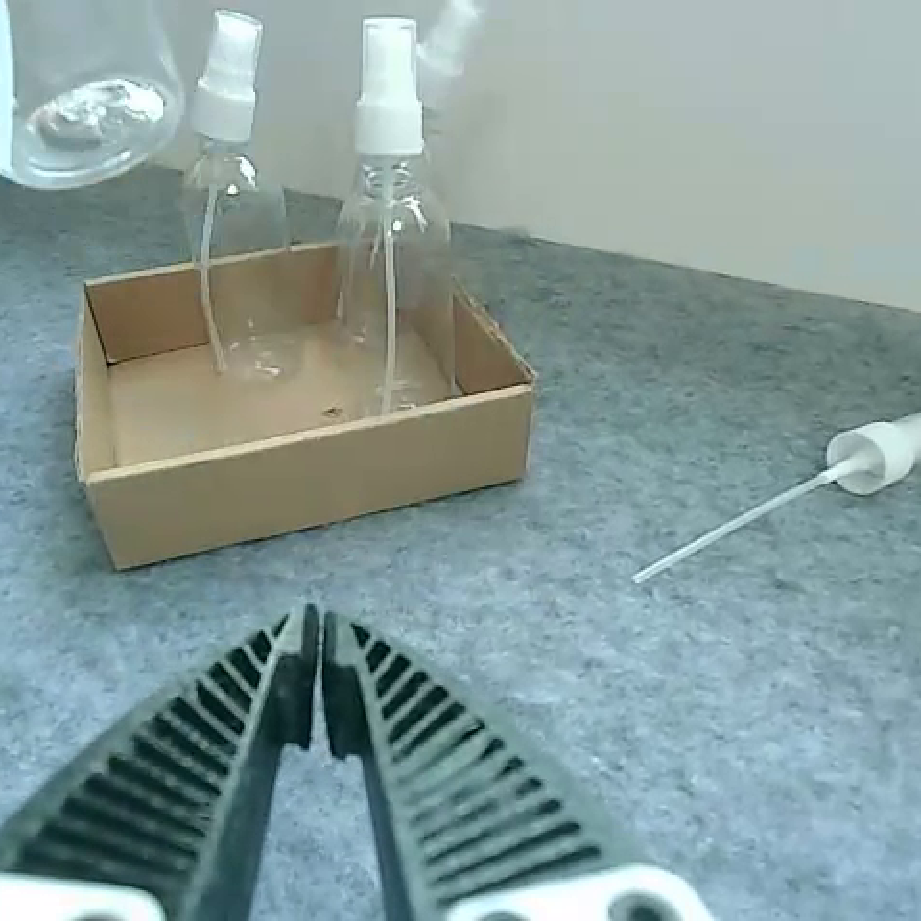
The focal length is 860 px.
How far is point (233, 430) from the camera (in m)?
0.357
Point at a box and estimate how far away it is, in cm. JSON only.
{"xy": [173, 490], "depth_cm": 27.8}
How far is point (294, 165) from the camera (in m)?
0.566
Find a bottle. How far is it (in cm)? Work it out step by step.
Pixel: (233, 206)
Opposite edges: (211, 38), (256, 379)
Size in the image = √((256 − 211)² + (379 − 38)²) = 344 px
Actual size ≈ 13.9 cm
Distance = focal length × actual size / size in the image = 860 × 13.9 / 344 = 34.8 cm
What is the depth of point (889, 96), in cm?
36.7
